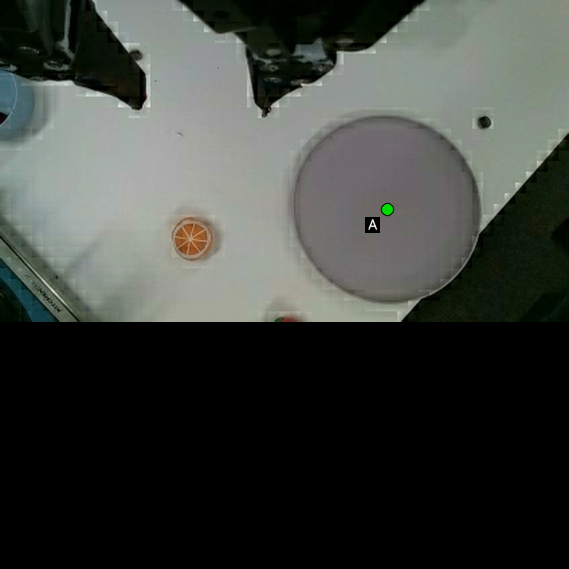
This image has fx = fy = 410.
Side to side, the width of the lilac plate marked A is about 21.8 cm.
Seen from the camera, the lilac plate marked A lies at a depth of 49.1 cm.
